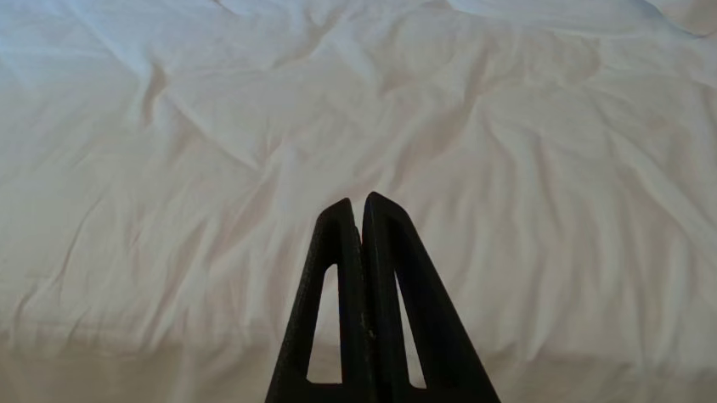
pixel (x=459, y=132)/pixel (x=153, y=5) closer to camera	pixel (x=459, y=132)
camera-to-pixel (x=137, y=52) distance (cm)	59.2
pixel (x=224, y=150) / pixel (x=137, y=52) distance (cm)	22.3
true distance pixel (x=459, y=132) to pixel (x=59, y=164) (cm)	33.4
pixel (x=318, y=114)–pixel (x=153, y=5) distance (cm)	34.3
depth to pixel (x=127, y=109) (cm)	50.1
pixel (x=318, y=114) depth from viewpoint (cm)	49.9
